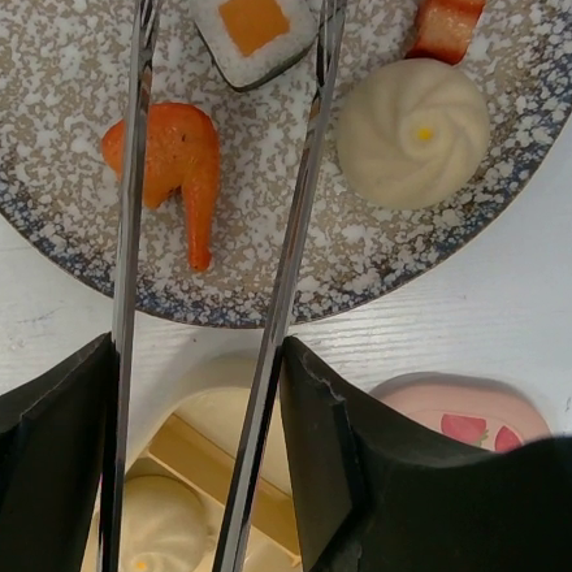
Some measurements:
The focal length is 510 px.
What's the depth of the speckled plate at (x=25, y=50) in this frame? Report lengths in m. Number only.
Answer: 0.220
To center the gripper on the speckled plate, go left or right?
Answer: left
